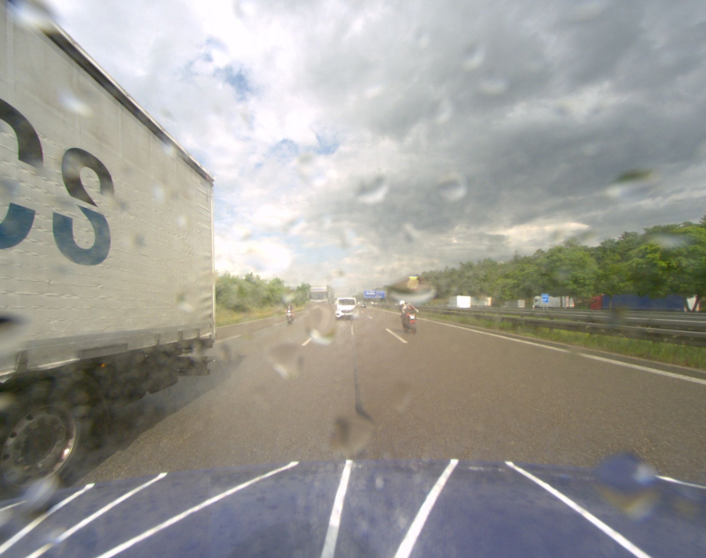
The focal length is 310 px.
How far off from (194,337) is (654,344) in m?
9.98

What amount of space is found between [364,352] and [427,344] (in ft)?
9.30

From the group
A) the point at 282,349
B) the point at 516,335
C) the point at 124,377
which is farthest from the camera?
the point at 516,335

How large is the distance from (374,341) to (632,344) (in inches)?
305

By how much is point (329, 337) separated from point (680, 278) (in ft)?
137

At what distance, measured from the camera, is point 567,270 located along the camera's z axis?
52.9 metres

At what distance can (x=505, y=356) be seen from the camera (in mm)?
8625

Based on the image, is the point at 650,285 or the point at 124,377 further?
the point at 650,285

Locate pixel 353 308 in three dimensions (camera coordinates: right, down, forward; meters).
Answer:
(-0.12, 2.68, 27.55)

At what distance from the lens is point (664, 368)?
6645 mm

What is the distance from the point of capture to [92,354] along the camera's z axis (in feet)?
9.15

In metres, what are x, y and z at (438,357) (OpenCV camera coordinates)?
(2.42, 2.25, 8.73)

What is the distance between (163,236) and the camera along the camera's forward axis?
4.11 m

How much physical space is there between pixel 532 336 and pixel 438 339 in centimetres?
359

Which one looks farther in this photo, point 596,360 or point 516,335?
point 516,335

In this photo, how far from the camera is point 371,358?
888 centimetres

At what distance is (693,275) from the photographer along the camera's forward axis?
33461mm

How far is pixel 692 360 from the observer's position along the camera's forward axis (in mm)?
6453

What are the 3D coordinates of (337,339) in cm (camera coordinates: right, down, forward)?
(-74, 267, 1336)

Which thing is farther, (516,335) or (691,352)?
(516,335)

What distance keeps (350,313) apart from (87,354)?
2412cm

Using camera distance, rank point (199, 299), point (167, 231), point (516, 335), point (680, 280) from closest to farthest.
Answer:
point (167, 231) < point (199, 299) < point (516, 335) < point (680, 280)

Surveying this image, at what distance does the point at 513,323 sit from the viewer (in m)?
13.8
